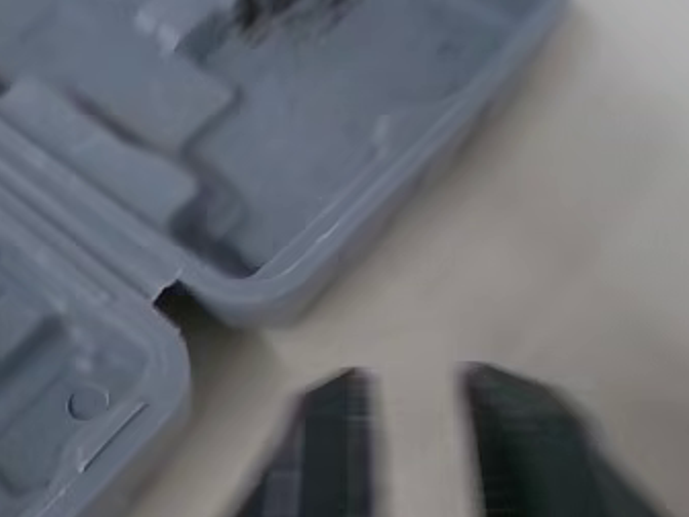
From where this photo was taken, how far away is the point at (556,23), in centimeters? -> around 22.9 cm
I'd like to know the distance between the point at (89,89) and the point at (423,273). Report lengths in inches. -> around 3.6 in
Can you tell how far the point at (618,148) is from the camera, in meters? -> around 0.205 m
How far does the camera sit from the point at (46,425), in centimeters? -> around 15.8 cm
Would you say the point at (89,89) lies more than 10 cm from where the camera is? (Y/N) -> Y
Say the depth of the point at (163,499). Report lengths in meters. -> around 0.154 m
